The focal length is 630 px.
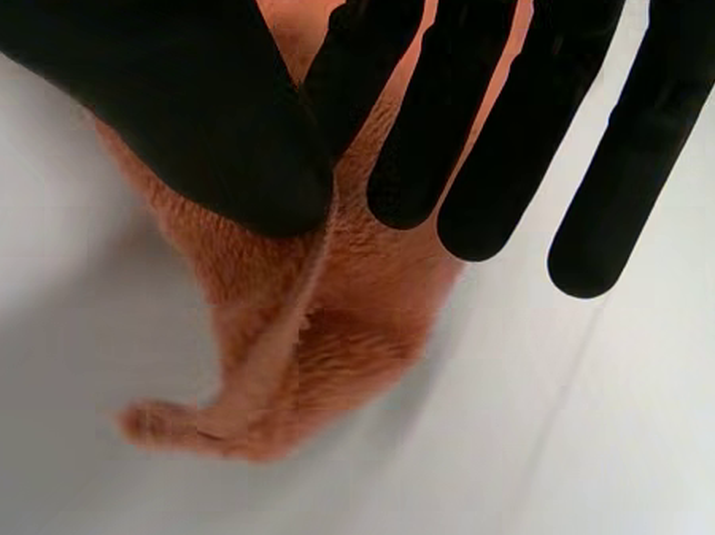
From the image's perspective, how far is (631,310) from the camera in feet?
1.03

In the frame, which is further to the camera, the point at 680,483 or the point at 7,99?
the point at 680,483

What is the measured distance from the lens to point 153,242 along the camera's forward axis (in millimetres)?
201

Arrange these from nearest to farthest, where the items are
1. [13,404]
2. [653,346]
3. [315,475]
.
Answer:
[13,404] < [315,475] < [653,346]

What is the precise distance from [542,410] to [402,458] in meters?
0.07

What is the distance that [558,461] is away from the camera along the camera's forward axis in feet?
0.80

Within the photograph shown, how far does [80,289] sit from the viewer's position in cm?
18.3

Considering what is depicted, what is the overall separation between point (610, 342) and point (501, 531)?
119 millimetres

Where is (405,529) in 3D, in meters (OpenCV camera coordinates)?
(0.016, 0.084, 0.199)

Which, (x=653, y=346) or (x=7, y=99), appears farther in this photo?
(x=653, y=346)

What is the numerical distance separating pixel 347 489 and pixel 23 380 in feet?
0.32

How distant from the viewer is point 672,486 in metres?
0.27

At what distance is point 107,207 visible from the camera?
0.20 metres

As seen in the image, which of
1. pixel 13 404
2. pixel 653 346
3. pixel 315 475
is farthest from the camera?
pixel 653 346

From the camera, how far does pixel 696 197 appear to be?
1.348ft

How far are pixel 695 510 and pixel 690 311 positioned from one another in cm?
11.7

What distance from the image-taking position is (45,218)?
7.38 inches

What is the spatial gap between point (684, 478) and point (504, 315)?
11.7 centimetres

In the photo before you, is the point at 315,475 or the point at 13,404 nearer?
the point at 13,404

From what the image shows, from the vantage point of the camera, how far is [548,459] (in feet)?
0.79

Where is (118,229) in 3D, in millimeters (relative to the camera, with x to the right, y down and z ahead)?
(-73, -12, 197)

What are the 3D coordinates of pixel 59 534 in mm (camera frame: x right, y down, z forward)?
(-72, 65, 154)

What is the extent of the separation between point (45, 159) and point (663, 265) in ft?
1.03
